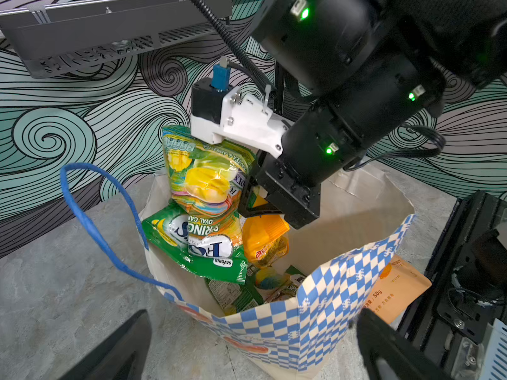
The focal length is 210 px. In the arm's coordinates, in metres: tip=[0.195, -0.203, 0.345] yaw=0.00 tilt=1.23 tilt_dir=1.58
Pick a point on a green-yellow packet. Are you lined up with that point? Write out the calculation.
Green-yellow packet: at (204, 174)
Where the gripper would land, going straight down: below the image
Gap right in the image: about -0.045 m
Gap up in the image: about 0.127 m
Image right, in the arm's axes = (cos(yaw), sin(yaw)) = (cos(0.00), sin(0.00)) = (1.000, 0.000)
Image up, in the arm's axes = (-sin(yaw), cos(yaw)) = (0.000, 1.000)
Move = gap right * image right + gap up * image up = -0.045 * (1.000, 0.000) + 0.127 * (0.000, 1.000) = (-0.045, 0.127) m
Goal = tip + move = (0.195, -0.203) + (-0.045, 0.127) = (0.150, -0.076) m
Distance to move = sqrt((-0.045)^2 + 0.127^2) = 0.135 m
Lined up (within 0.02 m)? 0.135 >= 0.02, so no
